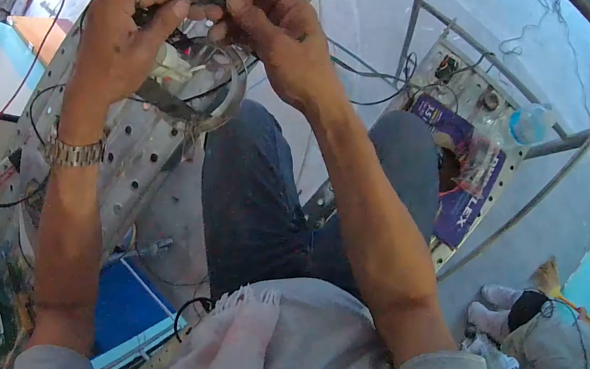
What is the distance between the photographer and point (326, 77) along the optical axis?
28.5cm

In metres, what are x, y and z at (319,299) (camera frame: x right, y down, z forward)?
(0.034, 0.140, 0.392)

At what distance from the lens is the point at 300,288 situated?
41.2 cm

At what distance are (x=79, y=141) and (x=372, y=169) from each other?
0.913 ft

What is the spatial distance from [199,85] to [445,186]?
0.573m

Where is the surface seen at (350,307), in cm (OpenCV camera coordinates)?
(7.5, 15.1, 39.0)

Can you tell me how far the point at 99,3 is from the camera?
204 mm

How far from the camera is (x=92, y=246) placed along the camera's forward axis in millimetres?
293

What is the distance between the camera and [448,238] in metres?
0.710

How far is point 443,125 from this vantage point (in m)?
0.702

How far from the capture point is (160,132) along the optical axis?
0.450 metres

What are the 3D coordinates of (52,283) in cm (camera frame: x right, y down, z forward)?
(-23.6, 10.2, 25.2)

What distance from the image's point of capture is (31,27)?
1848mm

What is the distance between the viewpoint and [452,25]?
771mm

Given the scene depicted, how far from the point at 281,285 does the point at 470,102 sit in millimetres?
670

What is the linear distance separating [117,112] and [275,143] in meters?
0.275
